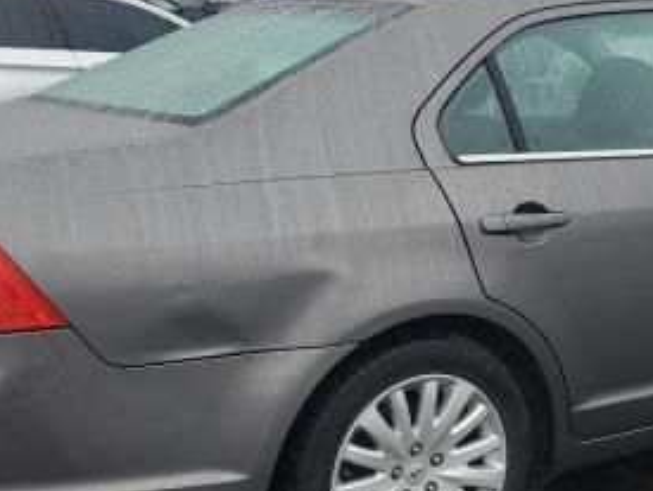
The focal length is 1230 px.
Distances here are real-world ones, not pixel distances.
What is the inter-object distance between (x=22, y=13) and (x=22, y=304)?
19.4 ft

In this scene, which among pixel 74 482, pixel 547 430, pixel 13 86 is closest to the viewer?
pixel 74 482

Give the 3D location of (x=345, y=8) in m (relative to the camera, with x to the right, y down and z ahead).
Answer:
(0.06, -0.67, 3.50)

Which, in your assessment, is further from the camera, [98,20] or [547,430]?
[98,20]

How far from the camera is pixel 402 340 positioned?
2.97m

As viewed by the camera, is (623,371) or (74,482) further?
(623,371)

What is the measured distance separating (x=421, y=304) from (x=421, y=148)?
0.40 metres

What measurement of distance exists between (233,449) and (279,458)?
5.7 inches

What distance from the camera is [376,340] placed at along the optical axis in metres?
2.93

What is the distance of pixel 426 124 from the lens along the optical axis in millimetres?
3060

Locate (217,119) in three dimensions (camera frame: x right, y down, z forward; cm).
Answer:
(-25, -29, 294)

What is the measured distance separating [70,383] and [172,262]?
0.33m

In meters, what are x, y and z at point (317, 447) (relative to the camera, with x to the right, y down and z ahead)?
(-0.02, 0.47, 2.86)

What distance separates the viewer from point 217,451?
2.76 metres

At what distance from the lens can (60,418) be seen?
2.65 meters

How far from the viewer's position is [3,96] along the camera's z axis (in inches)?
313

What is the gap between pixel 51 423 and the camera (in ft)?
8.68

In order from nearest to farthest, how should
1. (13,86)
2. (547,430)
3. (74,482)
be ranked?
(74,482) → (547,430) → (13,86)

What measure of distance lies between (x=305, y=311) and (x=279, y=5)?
136 cm

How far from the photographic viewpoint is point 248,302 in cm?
275

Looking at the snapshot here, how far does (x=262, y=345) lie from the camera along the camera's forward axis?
2767 millimetres

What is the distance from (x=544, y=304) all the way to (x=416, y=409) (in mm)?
431

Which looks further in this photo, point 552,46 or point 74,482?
point 552,46
